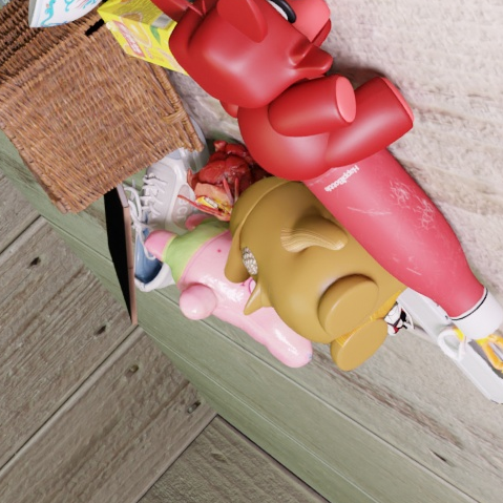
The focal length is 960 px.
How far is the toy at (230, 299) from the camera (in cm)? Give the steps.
Endpoints: (187, 220), (295, 368)
Physical span ≈ 21.4 cm
Span in the image = √((295 - 187)² + (368 - 220)²) = 183 px
Depth = focal length × physical span / span in the image = 960 × 21.4 / 183 = 112.3 cm
